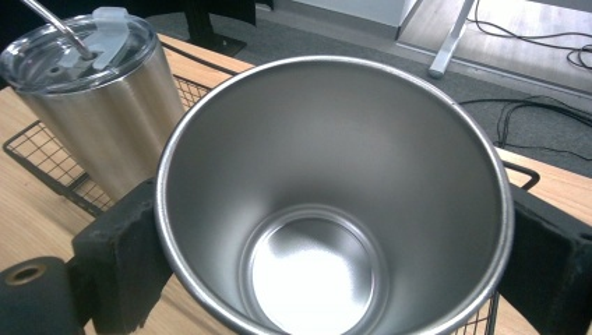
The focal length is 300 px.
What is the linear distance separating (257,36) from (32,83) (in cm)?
164.1

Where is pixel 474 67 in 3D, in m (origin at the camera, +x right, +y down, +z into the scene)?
(0.903, -0.503, 1.525)

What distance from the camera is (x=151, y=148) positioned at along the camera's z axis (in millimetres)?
221

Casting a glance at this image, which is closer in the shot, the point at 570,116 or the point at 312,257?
the point at 312,257

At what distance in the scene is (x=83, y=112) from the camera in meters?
0.175

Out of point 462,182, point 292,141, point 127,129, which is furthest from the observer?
point 127,129

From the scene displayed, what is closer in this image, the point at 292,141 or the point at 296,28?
the point at 292,141

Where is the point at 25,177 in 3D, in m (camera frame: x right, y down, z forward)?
(-0.293, 0.012, 0.327)

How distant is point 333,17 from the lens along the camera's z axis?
172.6 cm

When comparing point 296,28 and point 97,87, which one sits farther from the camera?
point 296,28

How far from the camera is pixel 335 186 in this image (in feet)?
0.368

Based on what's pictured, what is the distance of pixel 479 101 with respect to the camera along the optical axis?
1.370 m

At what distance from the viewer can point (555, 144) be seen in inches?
47.96

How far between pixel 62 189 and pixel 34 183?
0.499 feet

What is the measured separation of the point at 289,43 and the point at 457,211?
1679 millimetres

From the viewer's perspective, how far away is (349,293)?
0.332 ft

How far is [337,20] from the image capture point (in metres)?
1.728

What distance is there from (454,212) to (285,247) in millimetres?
59

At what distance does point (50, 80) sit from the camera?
163 mm

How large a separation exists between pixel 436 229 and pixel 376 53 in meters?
1.637

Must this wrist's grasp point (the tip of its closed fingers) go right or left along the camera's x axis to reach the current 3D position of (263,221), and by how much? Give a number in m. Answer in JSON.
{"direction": "left", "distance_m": 0.021}

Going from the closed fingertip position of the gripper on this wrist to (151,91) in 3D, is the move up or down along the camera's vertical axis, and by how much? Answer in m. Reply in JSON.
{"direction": "up", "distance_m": 0.055}

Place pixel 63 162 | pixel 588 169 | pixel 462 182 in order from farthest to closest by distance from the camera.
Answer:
1. pixel 588 169
2. pixel 63 162
3. pixel 462 182

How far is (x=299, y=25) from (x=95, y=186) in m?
1.652

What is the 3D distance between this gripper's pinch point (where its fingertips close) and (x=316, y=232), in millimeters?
20

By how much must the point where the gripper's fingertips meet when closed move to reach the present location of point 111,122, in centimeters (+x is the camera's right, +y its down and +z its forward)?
(-12.3, -3.4, 7.5)

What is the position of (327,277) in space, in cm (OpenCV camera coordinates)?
(1.1, 3.8, 10.6)
